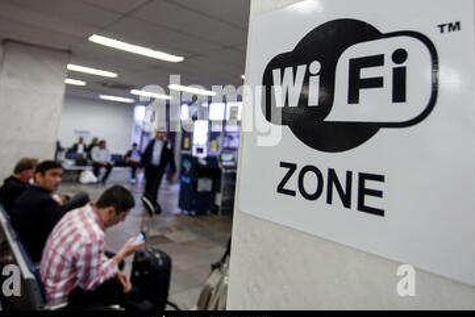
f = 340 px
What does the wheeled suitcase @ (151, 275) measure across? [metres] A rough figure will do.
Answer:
About 0.32 metres, judging by the image.
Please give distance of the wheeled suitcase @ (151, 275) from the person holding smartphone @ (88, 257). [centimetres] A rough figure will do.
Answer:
Close to 69 centimetres.
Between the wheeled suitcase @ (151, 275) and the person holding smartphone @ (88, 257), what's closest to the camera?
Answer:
Looks like the person holding smartphone.
